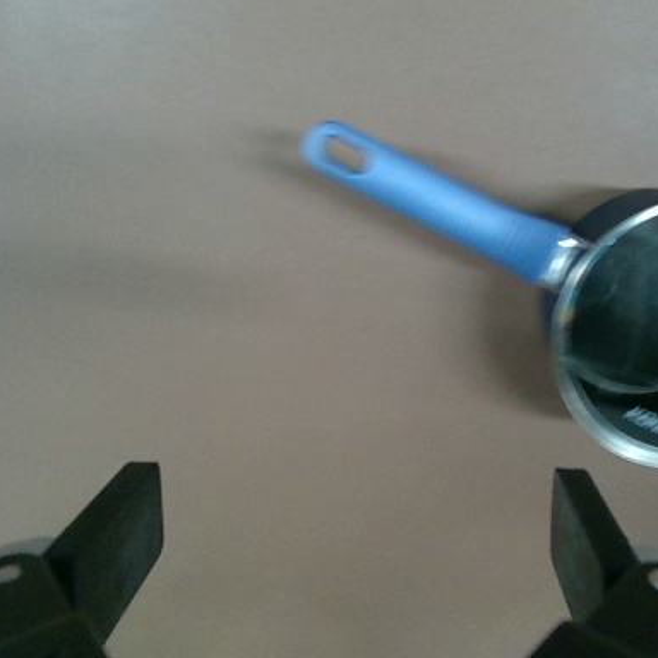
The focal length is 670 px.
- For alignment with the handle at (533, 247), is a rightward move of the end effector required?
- yes
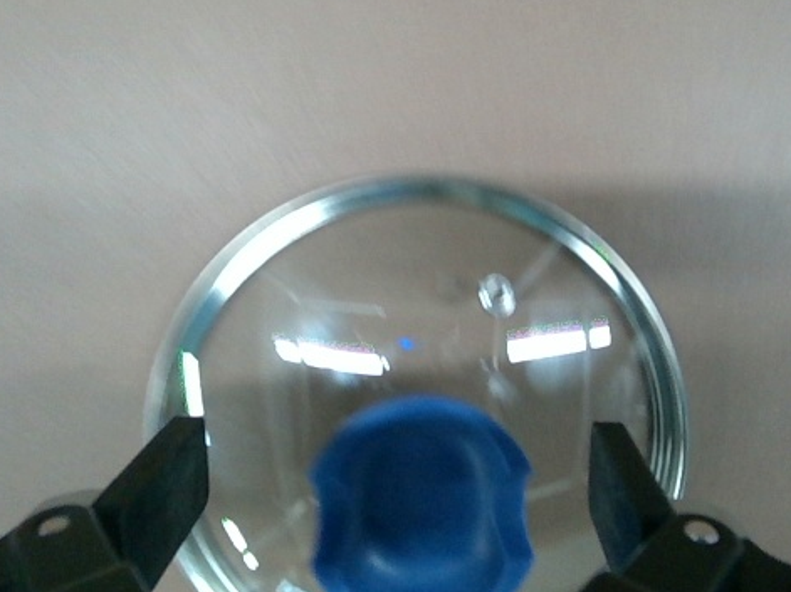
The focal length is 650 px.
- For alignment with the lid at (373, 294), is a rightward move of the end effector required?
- no
